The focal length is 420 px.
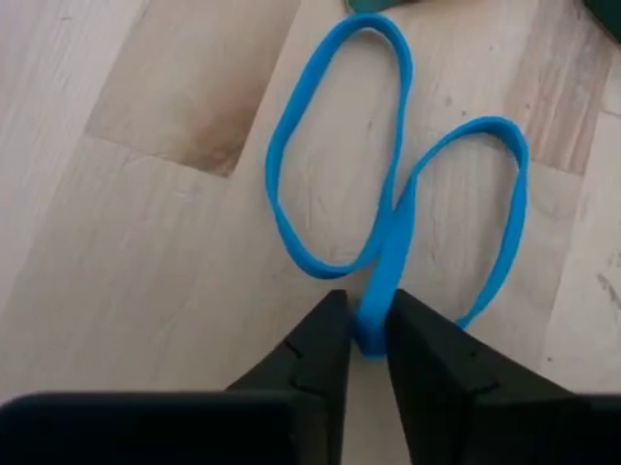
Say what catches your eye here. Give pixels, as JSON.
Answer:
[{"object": "blue rubber band", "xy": [392, 247]}]

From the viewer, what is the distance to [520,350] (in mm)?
102

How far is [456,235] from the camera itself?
0.354 feet

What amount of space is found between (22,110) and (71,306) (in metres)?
0.058

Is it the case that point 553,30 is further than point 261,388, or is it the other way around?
point 553,30

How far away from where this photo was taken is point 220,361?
10.6 cm

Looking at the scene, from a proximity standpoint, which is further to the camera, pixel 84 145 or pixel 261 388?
pixel 84 145

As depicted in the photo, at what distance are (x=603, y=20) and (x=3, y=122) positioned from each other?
0.556 ft

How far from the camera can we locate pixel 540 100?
0.112 m

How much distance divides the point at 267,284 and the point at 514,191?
6.8 centimetres

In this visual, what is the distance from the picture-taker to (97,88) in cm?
11.9

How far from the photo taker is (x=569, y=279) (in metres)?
0.105

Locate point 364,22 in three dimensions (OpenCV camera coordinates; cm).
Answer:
(1.5, -5.7, 11.3)

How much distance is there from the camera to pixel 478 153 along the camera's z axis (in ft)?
0.364

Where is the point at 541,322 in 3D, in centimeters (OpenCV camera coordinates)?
(5.9, 2.3, 10.3)

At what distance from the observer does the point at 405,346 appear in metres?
0.084

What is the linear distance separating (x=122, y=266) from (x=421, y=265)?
7.8 cm
